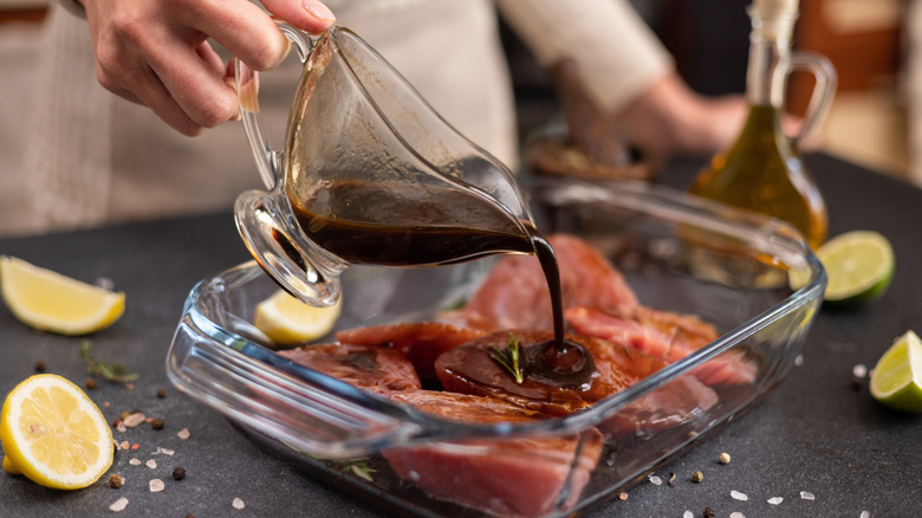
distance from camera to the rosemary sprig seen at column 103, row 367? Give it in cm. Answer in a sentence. Measured from the camera, the rosemary sprig seen at column 103, row 367 is 78.0 cm away.
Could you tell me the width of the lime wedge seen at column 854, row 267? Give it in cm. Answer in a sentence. The lime wedge seen at column 854, row 267 is approximately 4.7 cm in width.
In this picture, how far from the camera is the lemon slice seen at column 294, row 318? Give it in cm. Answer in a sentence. The camera is separated from the lemon slice seen at column 294, row 318 by 78.6 cm.
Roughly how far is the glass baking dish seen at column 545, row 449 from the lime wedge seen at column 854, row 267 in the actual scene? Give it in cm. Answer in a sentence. As the crow flies, the glass baking dish seen at column 545, row 449 to the lime wedge seen at column 854, row 267 is 36.3 cm.
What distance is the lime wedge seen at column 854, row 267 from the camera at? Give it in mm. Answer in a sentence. The lime wedge seen at column 854, row 267 sits 890 mm from the camera.
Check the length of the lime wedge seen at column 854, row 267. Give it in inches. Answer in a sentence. The length of the lime wedge seen at column 854, row 267 is about 2.7 in.
